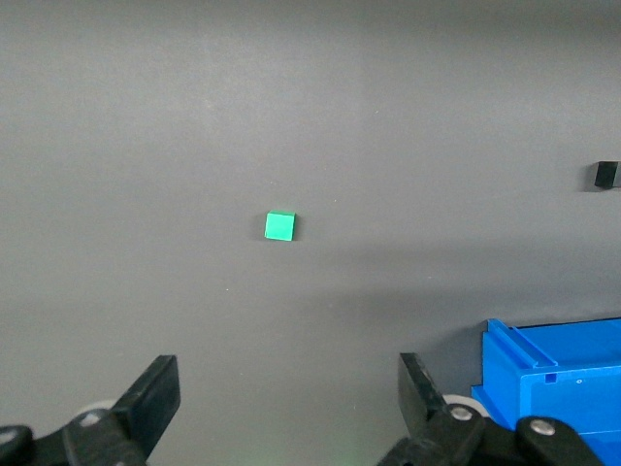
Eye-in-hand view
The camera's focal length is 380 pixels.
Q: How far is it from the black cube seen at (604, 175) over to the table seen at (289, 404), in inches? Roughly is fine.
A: About 23 inches.
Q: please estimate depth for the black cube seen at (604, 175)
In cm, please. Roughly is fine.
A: About 53 centimetres.
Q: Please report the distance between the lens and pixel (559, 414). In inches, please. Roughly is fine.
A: About 24 inches.
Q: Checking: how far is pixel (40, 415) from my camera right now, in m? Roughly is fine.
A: About 0.62 metres.
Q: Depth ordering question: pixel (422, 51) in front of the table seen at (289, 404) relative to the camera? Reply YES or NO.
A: YES.
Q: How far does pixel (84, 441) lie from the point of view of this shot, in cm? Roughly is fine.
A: About 10 centimetres.
